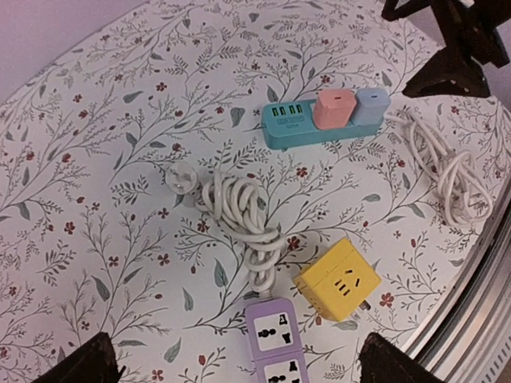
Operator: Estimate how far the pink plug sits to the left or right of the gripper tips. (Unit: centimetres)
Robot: right by 10.5
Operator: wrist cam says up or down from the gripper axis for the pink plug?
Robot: up
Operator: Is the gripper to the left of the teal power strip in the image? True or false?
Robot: True
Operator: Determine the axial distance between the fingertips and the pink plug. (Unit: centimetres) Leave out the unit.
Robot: 25.3
